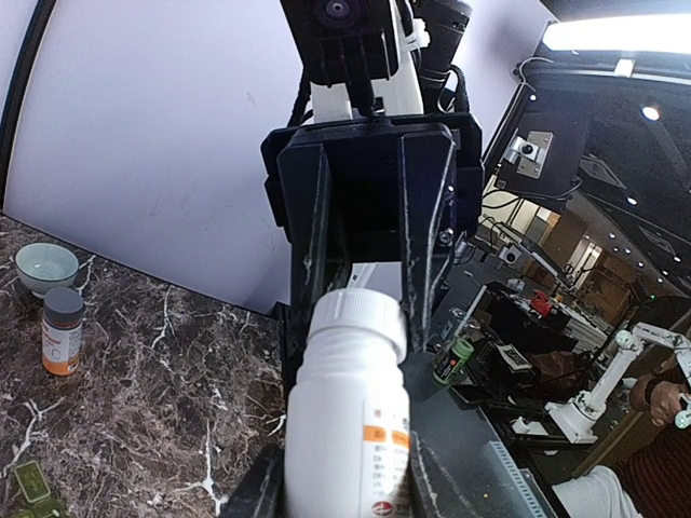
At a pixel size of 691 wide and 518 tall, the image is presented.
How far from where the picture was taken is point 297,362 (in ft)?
2.113

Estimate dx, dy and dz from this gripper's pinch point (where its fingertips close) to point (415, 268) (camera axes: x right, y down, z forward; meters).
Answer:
(0.021, -0.052, 0.018)

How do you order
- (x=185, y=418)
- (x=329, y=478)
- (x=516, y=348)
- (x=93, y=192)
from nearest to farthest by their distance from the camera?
1. (x=329, y=478)
2. (x=185, y=418)
3. (x=93, y=192)
4. (x=516, y=348)

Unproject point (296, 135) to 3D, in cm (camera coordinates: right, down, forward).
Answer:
(-1.8, -5.6, 16.0)

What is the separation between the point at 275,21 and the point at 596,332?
14.872 feet

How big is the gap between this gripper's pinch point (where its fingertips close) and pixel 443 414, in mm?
714

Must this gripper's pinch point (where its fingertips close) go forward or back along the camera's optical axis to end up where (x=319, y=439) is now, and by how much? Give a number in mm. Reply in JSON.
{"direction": "back", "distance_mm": 17}

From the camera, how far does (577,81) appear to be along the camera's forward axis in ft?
1.761

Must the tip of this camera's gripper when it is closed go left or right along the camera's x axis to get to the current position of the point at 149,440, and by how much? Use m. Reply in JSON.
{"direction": "left", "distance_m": 0.228}

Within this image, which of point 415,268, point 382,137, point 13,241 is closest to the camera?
point 415,268

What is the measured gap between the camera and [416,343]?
10.6 cm

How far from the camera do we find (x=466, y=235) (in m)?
0.183

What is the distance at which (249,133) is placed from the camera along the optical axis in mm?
675

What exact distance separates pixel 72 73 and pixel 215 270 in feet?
1.743

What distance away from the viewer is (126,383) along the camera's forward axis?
0.429m

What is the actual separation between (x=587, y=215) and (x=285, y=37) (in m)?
5.241

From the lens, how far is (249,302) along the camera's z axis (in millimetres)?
823

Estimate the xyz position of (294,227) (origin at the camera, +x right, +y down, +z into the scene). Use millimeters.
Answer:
(-15, -12, 128)

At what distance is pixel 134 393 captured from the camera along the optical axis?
42.2cm

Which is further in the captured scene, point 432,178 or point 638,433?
point 638,433

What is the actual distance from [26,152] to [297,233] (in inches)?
32.95

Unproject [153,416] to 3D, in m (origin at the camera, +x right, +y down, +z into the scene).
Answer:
(-0.235, 0.200, 0.408)

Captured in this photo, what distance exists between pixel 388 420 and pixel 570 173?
2.484 feet

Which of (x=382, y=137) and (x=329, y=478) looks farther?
(x=382, y=137)

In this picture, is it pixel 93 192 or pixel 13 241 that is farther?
pixel 93 192

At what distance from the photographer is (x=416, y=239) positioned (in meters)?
0.115

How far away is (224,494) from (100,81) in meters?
0.742
